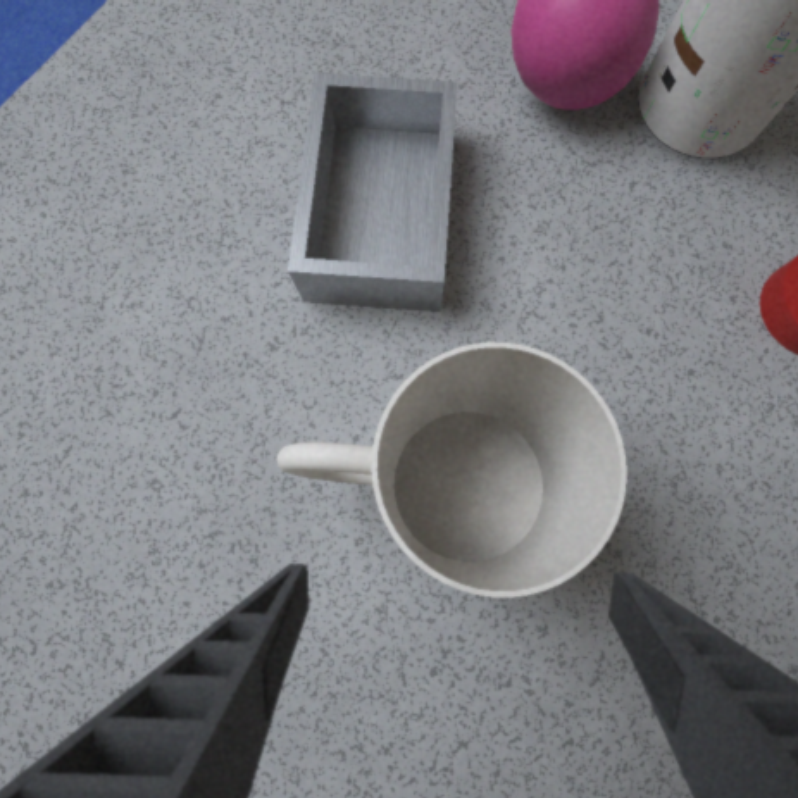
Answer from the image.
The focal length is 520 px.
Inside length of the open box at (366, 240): 0.098 m
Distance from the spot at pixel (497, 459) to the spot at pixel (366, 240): 0.137 m
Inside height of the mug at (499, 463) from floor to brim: 0.096 m
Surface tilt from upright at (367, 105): 0 deg
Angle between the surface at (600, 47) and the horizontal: 62 deg
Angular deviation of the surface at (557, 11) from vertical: 41 deg
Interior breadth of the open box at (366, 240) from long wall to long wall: 0.060 m
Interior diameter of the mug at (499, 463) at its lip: 0.077 m
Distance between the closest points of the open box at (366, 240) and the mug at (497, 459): 0.055 m
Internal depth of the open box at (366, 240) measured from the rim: 0.029 m
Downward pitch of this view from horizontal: 76 deg
